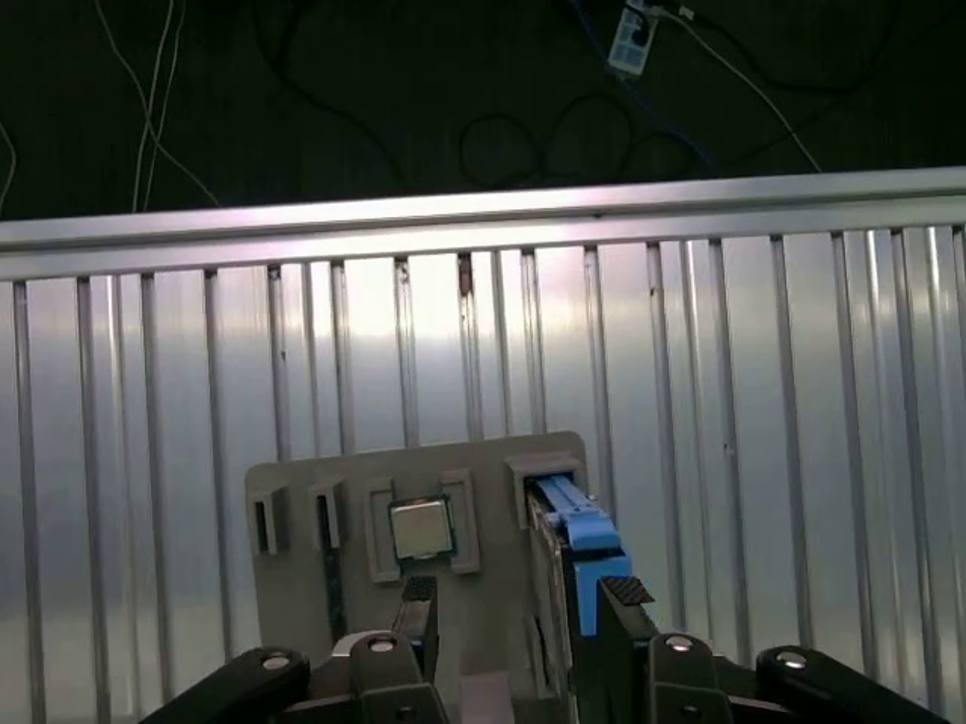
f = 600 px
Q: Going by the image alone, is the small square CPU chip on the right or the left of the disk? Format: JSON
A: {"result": "left"}
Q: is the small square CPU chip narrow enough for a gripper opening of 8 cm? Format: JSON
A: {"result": true}
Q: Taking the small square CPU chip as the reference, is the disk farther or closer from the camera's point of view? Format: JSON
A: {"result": "closer"}
